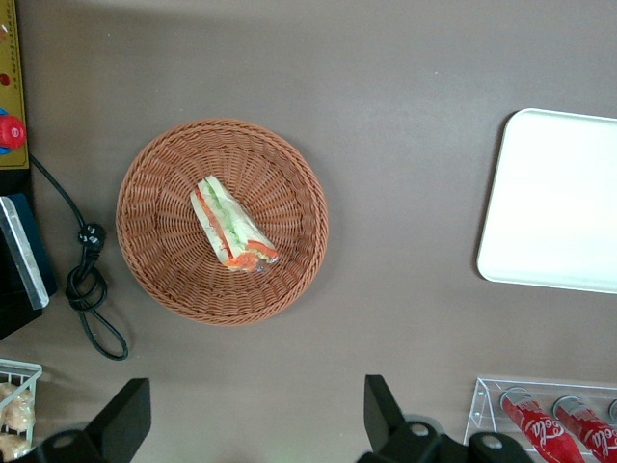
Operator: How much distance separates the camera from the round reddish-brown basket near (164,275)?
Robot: Close to 21.8 inches.
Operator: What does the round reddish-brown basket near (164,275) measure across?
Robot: roughly 11.6 inches
